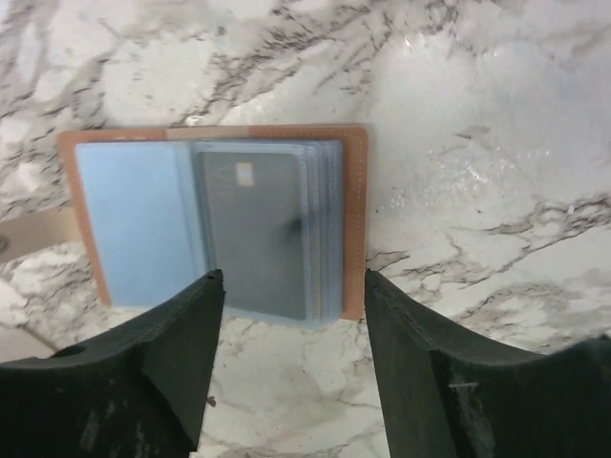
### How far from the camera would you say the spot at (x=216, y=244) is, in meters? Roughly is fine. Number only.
0.20

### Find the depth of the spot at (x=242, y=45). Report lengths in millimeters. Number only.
172

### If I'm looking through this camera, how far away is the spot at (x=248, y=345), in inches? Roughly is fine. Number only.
9

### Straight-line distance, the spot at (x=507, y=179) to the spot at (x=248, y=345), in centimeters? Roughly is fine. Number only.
17

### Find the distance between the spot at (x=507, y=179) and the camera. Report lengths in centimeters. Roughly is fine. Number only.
18

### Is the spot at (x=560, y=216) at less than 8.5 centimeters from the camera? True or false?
False

